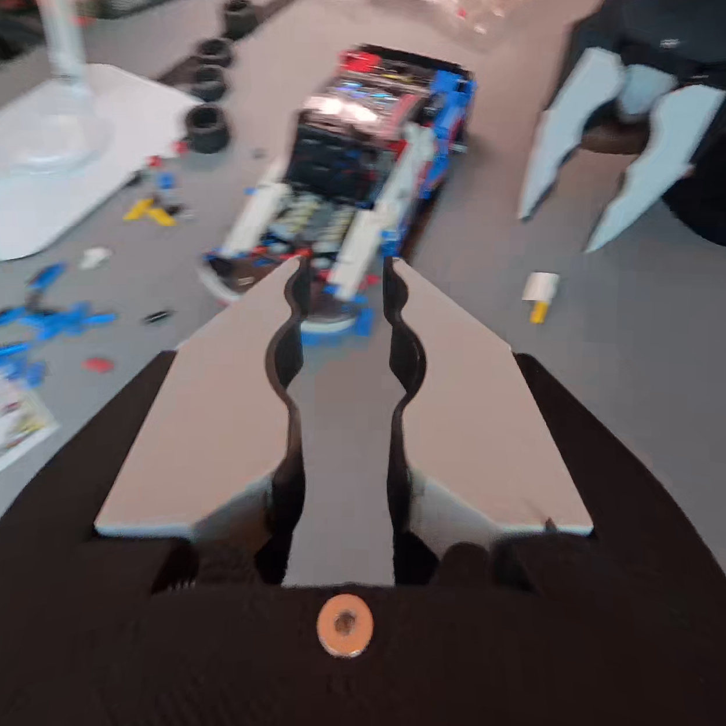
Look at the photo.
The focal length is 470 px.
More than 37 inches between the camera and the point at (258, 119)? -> nope
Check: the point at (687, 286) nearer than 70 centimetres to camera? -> yep
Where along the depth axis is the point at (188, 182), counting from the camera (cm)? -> ~36.3 centimetres
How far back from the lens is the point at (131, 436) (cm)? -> ~7.7 centimetres
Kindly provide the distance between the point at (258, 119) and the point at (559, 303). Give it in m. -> ~0.305 metres
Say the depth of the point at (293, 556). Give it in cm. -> ~24.9 centimetres
